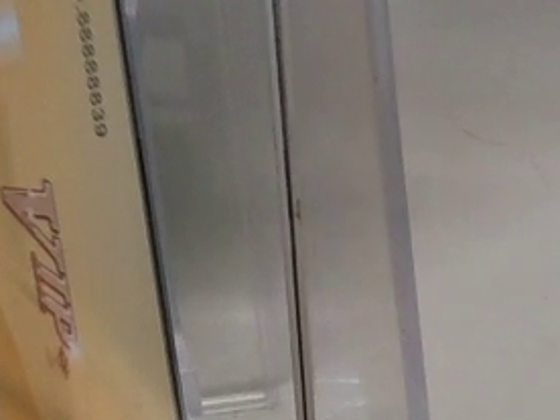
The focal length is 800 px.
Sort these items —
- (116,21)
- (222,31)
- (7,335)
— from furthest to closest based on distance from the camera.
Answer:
(222,31) > (7,335) > (116,21)

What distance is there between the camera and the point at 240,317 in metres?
0.17

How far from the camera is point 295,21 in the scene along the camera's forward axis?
0.563ft

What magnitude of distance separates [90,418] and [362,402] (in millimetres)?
68

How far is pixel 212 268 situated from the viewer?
0.17m

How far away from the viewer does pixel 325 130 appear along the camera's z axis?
0.568ft

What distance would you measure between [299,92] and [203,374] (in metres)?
0.06

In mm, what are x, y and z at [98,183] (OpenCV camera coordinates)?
(-27, -4, 121)

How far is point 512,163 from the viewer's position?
6.87 inches

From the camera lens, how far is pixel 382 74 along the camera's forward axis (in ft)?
0.57

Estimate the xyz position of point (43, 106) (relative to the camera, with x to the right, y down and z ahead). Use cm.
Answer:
(-3.6, -1.6, 12.7)

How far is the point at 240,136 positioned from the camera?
0.566 ft

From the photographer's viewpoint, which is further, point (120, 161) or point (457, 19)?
point (457, 19)

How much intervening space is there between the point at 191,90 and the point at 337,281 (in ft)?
0.17

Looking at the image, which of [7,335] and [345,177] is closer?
[7,335]

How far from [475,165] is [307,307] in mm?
48

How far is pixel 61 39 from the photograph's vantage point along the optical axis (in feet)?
0.40
